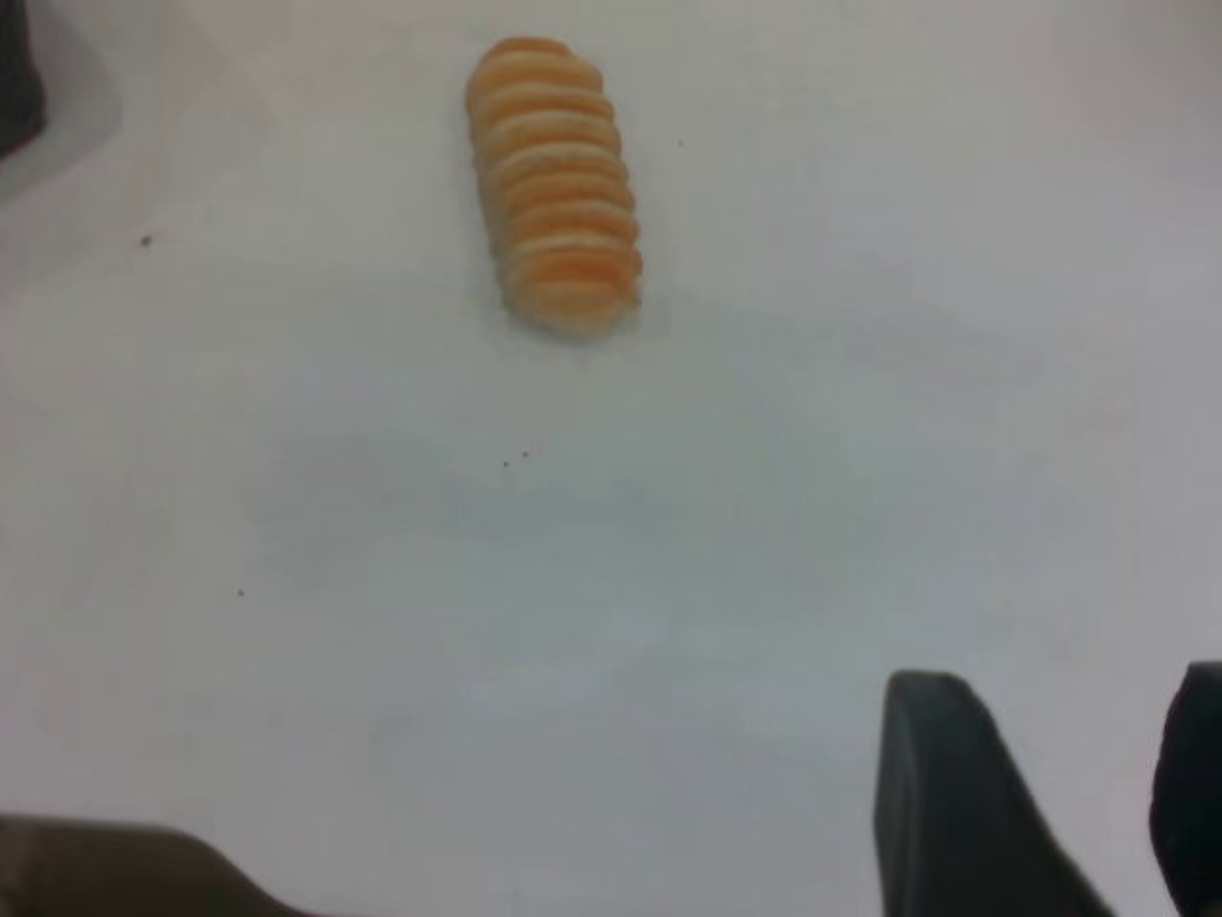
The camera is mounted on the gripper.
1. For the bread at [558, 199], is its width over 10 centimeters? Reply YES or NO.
NO
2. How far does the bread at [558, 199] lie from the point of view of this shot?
18.9 inches
